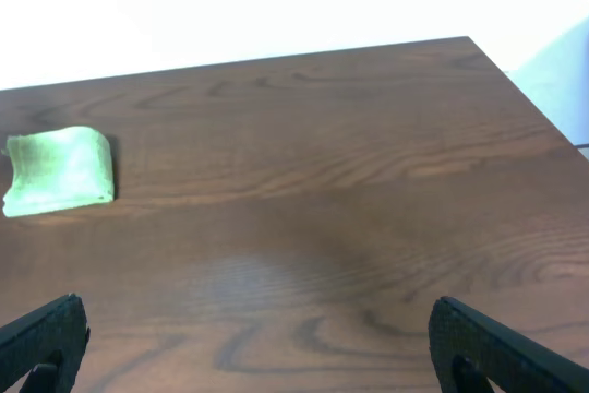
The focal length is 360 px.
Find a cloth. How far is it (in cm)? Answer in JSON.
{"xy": [61, 158], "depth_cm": 52.0}
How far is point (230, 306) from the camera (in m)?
0.42
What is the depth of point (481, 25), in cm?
74.0
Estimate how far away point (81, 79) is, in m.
0.73
